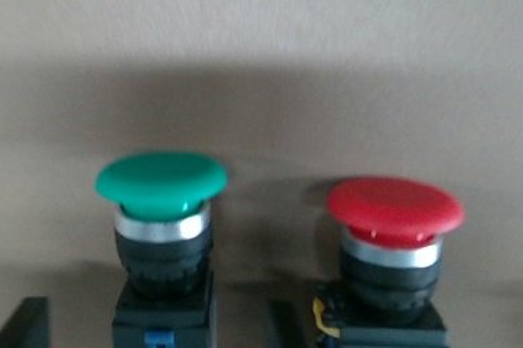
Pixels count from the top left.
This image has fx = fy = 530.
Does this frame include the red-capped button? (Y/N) Y
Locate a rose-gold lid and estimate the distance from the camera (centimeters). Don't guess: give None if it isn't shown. None
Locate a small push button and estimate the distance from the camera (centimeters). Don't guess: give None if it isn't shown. (x=161, y=281), 15 centimetres
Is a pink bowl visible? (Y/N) N
